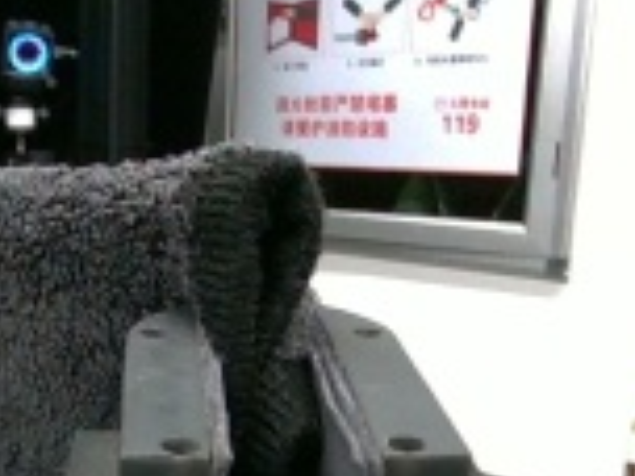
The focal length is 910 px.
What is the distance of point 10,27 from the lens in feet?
4.234

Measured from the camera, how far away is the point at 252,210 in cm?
10.2

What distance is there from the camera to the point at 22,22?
130.4 centimetres

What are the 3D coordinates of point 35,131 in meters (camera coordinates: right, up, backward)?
(-0.422, 0.160, -1.329)

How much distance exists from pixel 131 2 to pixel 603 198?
698mm

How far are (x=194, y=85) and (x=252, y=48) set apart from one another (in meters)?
0.217

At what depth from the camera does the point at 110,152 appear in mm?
1311

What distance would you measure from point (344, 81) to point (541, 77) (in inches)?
11.69

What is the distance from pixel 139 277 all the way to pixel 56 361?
0.078ft

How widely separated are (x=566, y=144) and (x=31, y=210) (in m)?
1.196

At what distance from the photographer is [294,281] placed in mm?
105

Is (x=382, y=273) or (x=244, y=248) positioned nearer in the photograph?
(x=244, y=248)

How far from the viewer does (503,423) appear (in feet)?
4.404

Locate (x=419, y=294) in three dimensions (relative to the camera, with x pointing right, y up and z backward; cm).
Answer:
(14.7, -8.7, -140.1)

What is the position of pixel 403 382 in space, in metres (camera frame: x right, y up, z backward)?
(0.008, -0.014, -0.092)

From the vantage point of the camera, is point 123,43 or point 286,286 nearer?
point 286,286

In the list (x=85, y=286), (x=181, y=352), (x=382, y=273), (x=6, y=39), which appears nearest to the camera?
(x=181, y=352)

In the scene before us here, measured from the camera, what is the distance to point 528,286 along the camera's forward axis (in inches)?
51.69

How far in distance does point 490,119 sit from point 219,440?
1.277 metres

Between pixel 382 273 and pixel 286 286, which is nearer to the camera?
pixel 286 286

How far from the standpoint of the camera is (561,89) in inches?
49.66

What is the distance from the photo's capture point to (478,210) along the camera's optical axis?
4.411 ft

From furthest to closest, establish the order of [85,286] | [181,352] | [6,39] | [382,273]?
1. [382,273]
2. [6,39]
3. [85,286]
4. [181,352]
